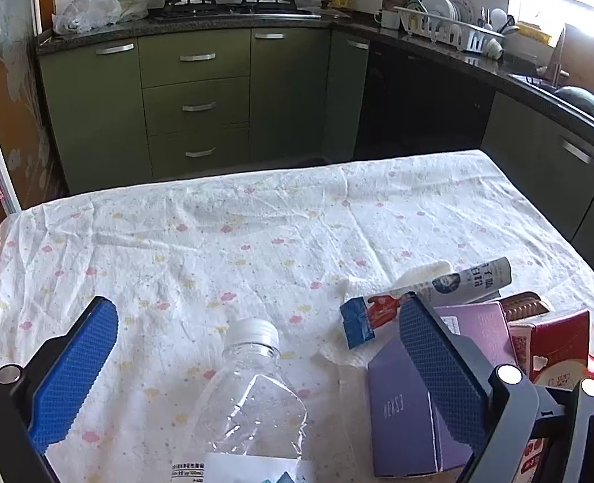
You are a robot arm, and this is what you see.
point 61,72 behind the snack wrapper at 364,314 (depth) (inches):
28.6
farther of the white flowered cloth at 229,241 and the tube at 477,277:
white flowered cloth
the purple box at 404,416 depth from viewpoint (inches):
6.0
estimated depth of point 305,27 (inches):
51.7
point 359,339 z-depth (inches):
8.8
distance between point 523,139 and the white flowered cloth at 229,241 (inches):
35.1
